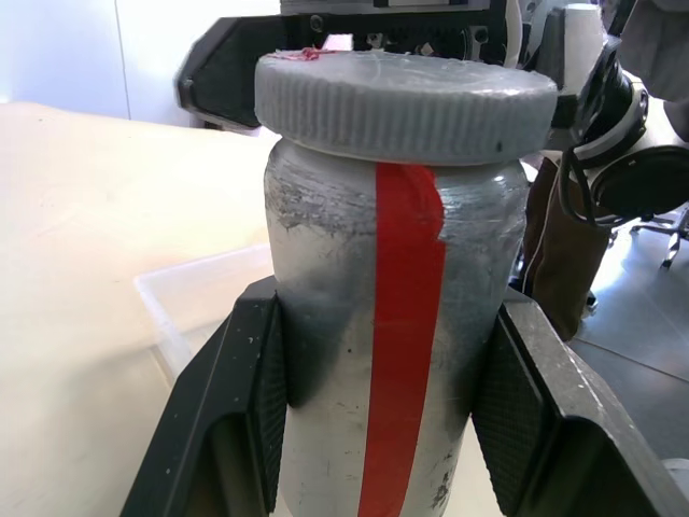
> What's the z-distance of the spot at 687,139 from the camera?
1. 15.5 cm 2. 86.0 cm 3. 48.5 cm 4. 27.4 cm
4. 27.4 cm
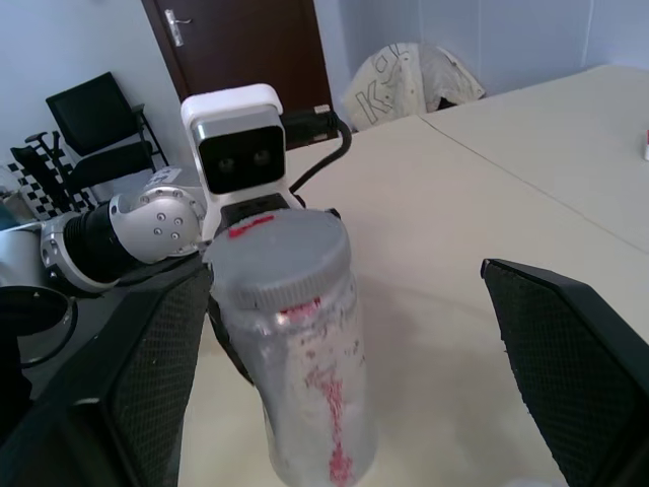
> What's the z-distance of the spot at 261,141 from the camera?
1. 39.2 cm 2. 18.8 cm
2. 18.8 cm
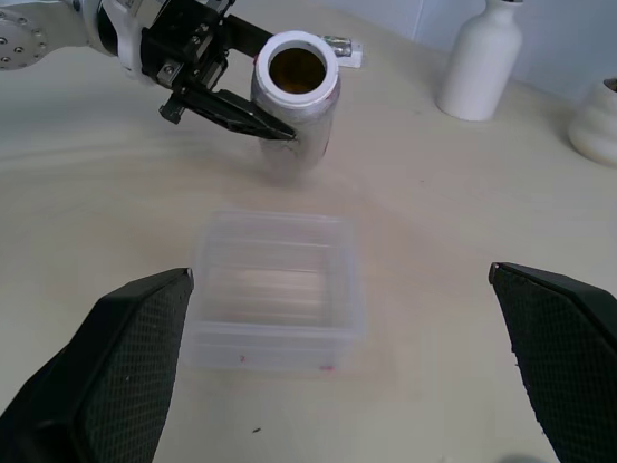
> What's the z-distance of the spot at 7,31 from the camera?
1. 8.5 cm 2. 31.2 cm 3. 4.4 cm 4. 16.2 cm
2. 31.2 cm
